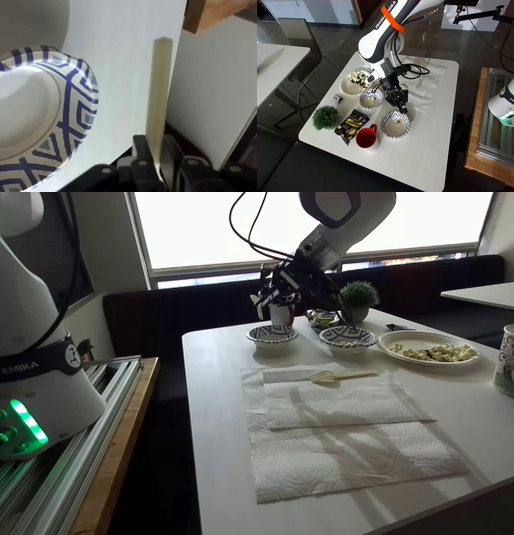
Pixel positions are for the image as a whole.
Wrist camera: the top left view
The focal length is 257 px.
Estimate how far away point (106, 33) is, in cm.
25.8
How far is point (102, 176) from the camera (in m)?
0.11
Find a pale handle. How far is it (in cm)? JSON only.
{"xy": [160, 88], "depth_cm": 14.4}
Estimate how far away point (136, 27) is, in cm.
28.4
